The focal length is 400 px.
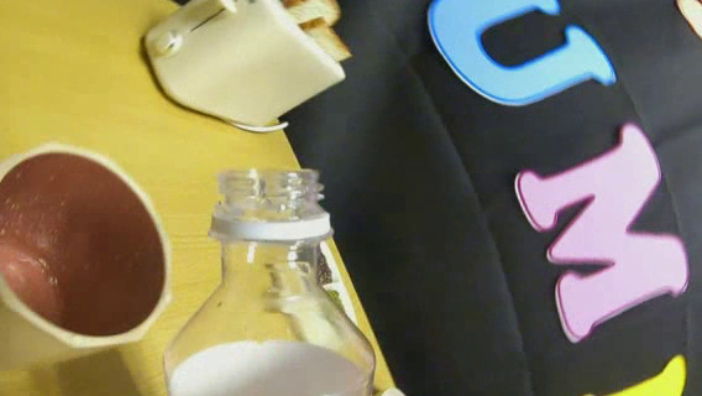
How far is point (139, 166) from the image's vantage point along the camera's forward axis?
0.316 metres

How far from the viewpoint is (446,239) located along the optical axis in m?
0.682

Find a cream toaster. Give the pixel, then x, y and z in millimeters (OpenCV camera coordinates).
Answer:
(236,50), at (-115, -186, 400)

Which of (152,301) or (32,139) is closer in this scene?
(152,301)

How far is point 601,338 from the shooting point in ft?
1.981

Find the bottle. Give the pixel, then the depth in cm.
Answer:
[267, 384], 8.6 cm

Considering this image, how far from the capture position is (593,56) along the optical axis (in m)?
0.618

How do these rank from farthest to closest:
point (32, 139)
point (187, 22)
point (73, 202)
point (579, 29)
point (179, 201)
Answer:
point (579, 29) > point (187, 22) > point (179, 201) > point (32, 139) > point (73, 202)

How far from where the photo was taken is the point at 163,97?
424 millimetres

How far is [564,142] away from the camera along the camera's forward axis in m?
0.635

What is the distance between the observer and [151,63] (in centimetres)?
45.5

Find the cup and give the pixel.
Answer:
(67, 254)

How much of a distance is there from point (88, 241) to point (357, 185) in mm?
592

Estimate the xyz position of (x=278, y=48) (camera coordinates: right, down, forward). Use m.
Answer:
(-0.071, -0.186, 0.407)

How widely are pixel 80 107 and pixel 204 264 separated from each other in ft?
0.674

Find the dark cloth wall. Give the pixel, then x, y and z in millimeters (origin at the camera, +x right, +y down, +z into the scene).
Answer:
[440,248], at (156, 95, 684)

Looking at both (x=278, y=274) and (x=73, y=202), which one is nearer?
(x=278, y=274)

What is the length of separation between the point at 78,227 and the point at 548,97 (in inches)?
28.28

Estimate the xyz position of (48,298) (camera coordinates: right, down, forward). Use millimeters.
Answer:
(-157, 58, 164)

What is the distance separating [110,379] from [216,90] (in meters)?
0.366

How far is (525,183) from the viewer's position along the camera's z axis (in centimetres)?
65.1
